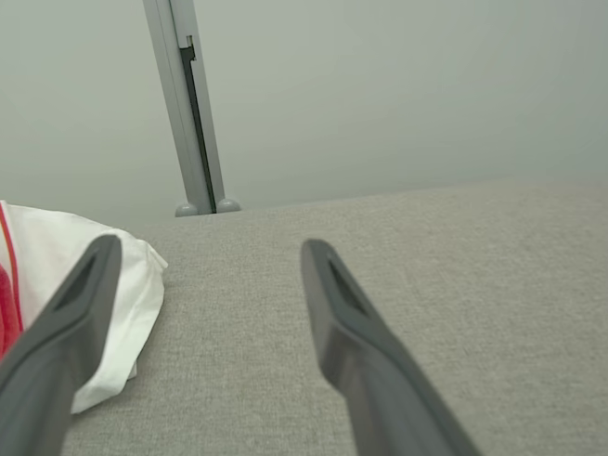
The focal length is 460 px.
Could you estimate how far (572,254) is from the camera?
1.102 feet

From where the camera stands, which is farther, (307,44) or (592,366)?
(307,44)

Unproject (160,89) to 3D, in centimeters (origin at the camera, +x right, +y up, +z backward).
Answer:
(-20.8, 20.3, -63.3)

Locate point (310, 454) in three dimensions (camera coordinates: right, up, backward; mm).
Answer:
(3, -101, -206)

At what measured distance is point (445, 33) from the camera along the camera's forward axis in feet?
2.068

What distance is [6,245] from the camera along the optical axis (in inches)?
9.26

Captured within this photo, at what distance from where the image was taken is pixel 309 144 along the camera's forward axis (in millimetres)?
693

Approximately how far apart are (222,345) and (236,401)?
41 mm

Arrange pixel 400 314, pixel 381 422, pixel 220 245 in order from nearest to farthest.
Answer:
pixel 381 422 → pixel 400 314 → pixel 220 245

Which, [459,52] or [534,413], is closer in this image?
[534,413]

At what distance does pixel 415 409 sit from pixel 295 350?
19.6cm

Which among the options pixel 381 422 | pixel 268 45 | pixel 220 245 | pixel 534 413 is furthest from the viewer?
pixel 268 45

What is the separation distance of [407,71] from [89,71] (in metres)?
0.448

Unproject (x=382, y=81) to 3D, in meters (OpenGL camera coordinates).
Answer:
(0.106, 0.204, -0.655)

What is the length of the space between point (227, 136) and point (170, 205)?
15.3 centimetres

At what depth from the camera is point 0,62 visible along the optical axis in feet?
1.934

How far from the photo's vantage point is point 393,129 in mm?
691

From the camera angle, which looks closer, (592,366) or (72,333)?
(72,333)

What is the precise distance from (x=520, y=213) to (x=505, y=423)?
0.216 m

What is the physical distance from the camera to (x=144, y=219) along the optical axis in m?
0.727

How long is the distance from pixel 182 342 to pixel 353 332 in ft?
0.684

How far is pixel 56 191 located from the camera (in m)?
0.694

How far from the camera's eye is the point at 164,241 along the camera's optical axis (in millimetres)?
387
